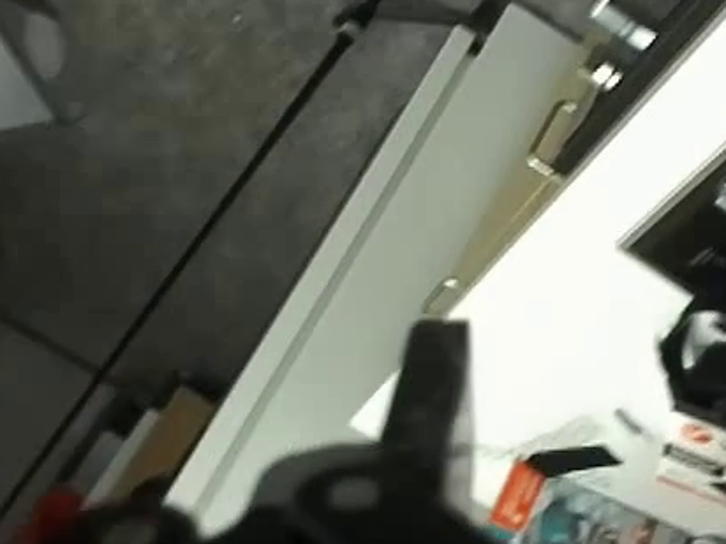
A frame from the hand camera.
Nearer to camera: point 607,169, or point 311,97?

Point 607,169

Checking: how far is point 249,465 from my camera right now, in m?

Approximately 2.04 m

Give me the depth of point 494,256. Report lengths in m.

Approximately 1.43 m

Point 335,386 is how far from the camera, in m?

Approximately 2.12 m

